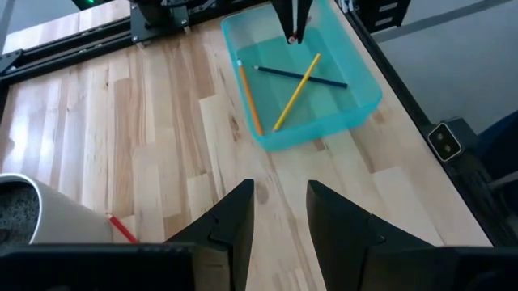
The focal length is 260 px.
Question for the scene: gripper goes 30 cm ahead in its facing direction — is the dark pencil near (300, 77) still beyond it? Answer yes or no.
yes
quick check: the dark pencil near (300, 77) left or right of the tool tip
right
